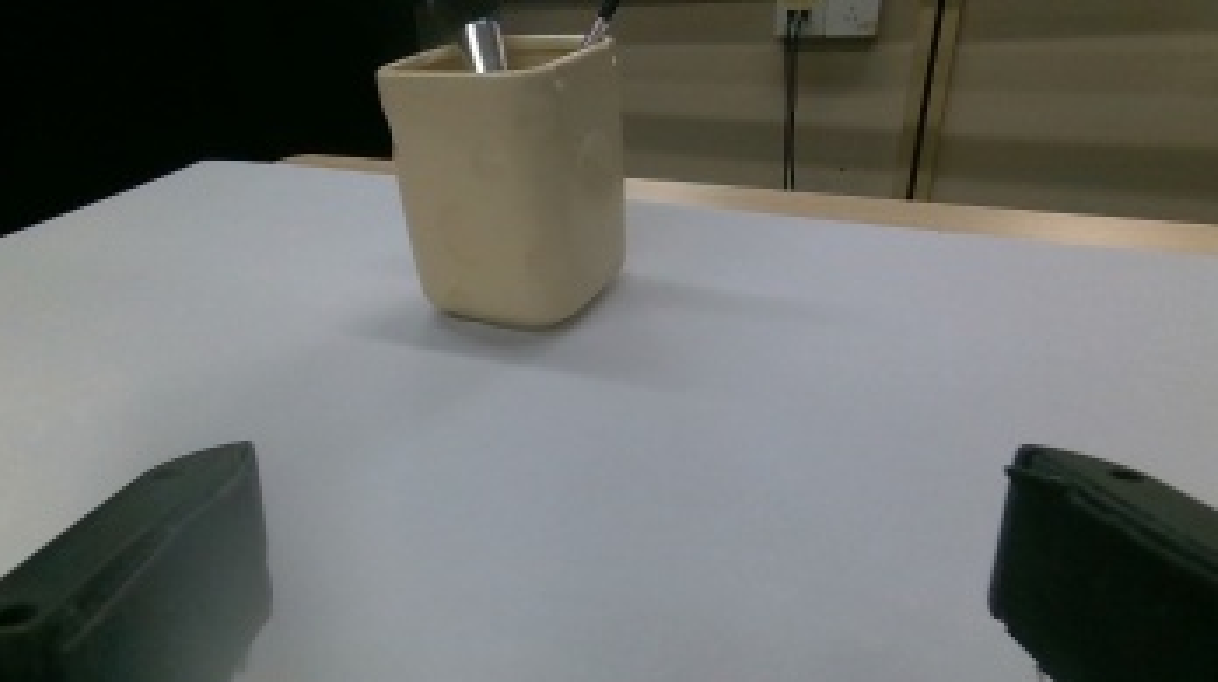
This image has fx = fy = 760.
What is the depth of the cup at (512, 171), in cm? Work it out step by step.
True size ≈ 10.3 cm
Edges: (497, 74), (537, 326)
Size in pixels = √((537 - 497)² + (326 - 74)²) = 255 px
Distance = focal length × true size / size in pixels = 760 × 10.3 / 255 = 30.7 cm
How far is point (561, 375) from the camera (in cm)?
30.7
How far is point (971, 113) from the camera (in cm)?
130.2
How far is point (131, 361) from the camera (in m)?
0.357
